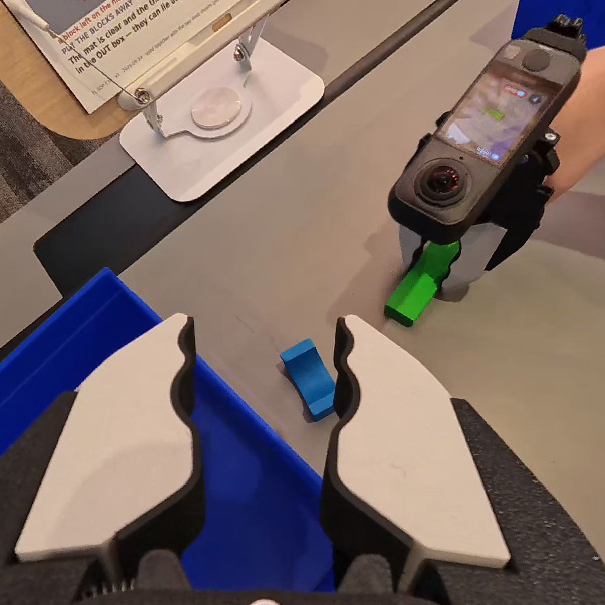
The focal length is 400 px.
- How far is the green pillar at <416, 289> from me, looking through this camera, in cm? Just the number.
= 36.7
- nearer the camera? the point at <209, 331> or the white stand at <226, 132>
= point at <209, 331>
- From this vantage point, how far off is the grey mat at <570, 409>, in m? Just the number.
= 0.326
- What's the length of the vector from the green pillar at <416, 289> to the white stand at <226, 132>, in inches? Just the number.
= 11.5
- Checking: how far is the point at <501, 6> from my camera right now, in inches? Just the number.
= 20.4
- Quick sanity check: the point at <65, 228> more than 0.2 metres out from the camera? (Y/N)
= Y
